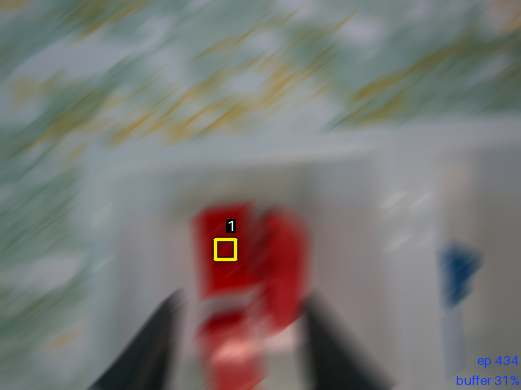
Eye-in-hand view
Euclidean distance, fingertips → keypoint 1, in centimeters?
4.3 cm
